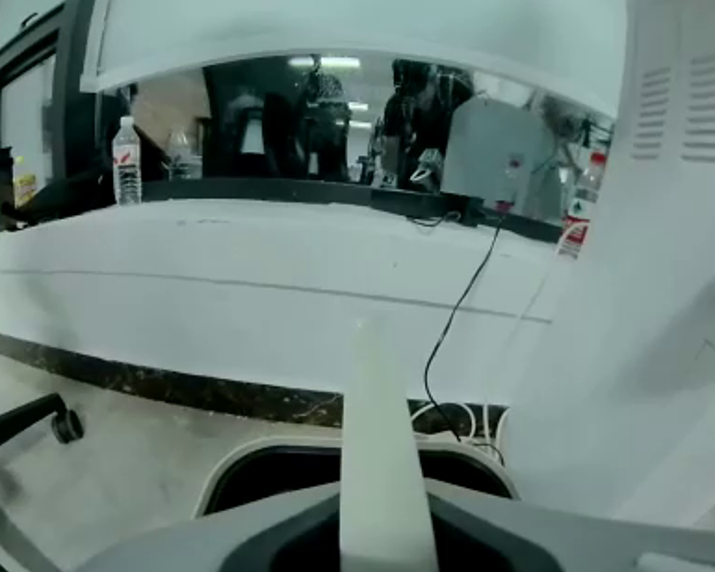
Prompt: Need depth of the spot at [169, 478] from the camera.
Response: 0.368 meters

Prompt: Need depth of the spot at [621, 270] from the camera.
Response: 0.257 meters

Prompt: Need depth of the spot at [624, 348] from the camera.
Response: 0.226 meters

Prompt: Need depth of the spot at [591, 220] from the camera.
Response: 0.331 meters

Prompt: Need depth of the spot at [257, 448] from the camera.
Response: 0.228 meters

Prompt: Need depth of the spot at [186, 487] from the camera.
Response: 0.359 meters

